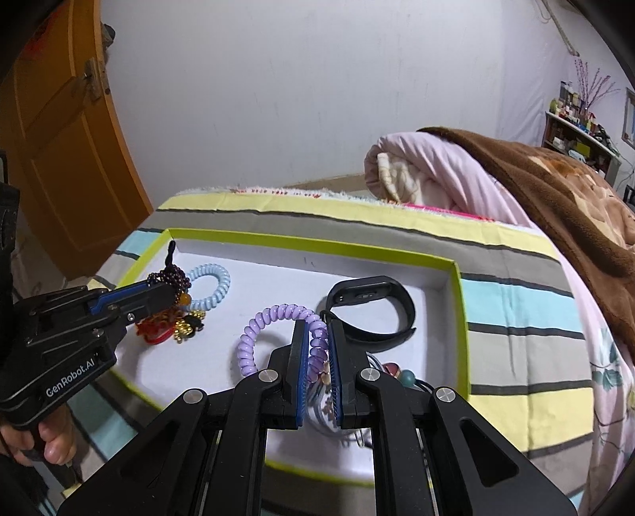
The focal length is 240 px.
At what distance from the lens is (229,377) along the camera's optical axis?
0.147 m

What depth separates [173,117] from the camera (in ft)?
2.753

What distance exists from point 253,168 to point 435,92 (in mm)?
1047

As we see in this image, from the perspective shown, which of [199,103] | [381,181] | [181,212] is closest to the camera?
[181,212]

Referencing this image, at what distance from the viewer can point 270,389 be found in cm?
7.2

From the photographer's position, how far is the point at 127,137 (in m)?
0.829

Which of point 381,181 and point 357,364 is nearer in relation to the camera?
point 357,364

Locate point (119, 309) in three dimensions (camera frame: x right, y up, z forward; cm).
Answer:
(-11.0, -2.4, 10.3)

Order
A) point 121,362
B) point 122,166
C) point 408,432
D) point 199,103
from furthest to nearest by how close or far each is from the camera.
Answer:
point 199,103 > point 122,166 > point 121,362 > point 408,432

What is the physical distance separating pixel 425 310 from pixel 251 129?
110.9cm

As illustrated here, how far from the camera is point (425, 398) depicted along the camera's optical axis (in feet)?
0.223

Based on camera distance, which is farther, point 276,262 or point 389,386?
point 276,262

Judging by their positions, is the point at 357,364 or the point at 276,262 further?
the point at 276,262

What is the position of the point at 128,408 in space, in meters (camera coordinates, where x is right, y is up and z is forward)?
(-0.146, -0.111, 0.125)

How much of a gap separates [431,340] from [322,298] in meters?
0.087

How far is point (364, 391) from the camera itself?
7.2cm

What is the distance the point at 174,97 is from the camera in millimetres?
769

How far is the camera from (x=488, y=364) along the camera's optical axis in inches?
5.23

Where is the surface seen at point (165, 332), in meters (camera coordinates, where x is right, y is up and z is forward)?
(-0.121, -0.053, 0.166)

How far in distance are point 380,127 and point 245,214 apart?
1.080 meters

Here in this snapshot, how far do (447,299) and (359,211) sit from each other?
14.1 cm

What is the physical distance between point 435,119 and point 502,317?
1.318 m

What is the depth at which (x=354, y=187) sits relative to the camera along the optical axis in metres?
1.252
